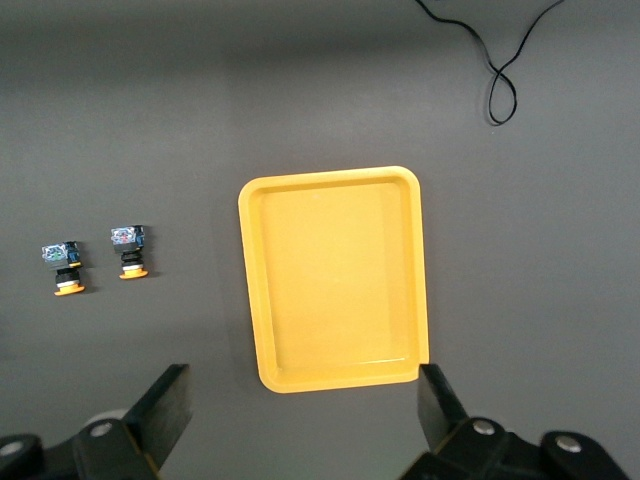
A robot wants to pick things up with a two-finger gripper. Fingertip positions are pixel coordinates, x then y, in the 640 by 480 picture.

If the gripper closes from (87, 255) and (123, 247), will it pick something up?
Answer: No

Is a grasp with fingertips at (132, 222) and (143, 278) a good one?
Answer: Yes

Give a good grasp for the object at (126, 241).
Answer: [[128, 222], [138, 279]]

